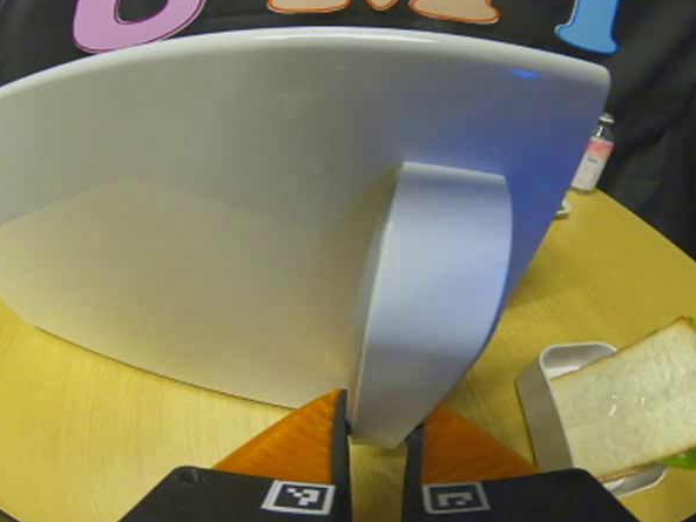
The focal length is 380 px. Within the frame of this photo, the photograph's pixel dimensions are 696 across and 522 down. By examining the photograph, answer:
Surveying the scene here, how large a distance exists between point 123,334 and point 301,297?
12.5cm

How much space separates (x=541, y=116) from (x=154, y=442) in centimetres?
26.1

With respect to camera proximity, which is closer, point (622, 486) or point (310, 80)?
point (310, 80)

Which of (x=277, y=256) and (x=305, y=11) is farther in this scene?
(x=305, y=11)

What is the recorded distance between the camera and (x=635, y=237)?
1.396 feet

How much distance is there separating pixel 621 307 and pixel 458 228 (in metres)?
0.351

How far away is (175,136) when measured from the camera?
86mm

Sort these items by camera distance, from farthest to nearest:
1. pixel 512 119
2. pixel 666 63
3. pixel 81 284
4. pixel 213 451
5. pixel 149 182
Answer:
1. pixel 666 63
2. pixel 213 451
3. pixel 81 284
4. pixel 149 182
5. pixel 512 119

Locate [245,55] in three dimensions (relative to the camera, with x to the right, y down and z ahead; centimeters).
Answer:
(-2.3, -5.1, 6.8)

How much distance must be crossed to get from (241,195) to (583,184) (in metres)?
0.632

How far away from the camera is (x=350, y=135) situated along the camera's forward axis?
81 mm

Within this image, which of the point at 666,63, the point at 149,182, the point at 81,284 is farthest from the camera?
the point at 666,63

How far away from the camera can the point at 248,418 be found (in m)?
0.207

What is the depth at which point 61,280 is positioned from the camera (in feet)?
0.496

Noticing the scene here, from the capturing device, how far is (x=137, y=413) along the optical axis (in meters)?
0.201

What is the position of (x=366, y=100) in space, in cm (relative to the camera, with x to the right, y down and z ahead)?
(0.3, -3.9, 7.4)

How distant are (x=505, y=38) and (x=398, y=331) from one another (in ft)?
2.143

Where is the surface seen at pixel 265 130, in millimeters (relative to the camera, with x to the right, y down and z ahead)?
(-20, -35, 82)

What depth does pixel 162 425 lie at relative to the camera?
0.646 ft

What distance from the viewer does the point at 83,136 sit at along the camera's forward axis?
8.9 cm

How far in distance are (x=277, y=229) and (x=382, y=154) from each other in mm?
39

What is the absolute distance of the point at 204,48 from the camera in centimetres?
6.8
